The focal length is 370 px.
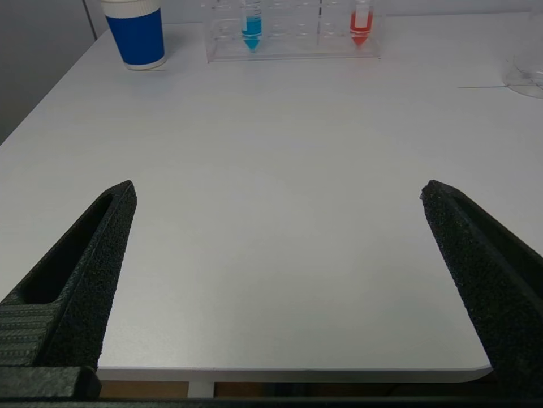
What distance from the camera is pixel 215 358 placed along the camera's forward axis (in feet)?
0.674

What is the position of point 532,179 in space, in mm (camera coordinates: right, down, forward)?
(219, -20, 317)

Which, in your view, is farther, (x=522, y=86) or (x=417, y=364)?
(x=522, y=86)

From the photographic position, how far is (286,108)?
0.406 metres

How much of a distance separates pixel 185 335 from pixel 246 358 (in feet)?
0.129

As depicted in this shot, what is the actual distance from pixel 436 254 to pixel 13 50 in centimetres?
82.0

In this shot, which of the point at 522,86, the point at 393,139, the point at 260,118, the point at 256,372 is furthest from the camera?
the point at 522,86

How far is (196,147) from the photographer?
355mm

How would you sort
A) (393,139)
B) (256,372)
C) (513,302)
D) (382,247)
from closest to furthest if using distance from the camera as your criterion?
(513,302) → (256,372) → (382,247) → (393,139)

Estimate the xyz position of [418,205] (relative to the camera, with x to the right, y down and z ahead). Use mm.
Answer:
(115, 1, 294)

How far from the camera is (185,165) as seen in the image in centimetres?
33.4

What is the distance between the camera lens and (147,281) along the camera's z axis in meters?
0.243

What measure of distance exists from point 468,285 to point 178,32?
0.630 metres

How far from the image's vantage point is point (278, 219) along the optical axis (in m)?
0.283

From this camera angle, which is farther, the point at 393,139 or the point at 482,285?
the point at 393,139

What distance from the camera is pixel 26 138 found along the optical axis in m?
0.371

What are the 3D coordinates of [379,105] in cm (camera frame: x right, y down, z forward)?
(11.9, -10.8, 40.7)

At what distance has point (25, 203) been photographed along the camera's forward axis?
29.9 centimetres

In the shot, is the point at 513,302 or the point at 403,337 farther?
the point at 403,337

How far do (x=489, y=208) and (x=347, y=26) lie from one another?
0.338 metres

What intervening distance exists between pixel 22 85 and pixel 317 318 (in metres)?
0.820

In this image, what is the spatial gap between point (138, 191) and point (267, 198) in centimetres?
11.2

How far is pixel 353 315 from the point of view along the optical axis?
0.740 feet
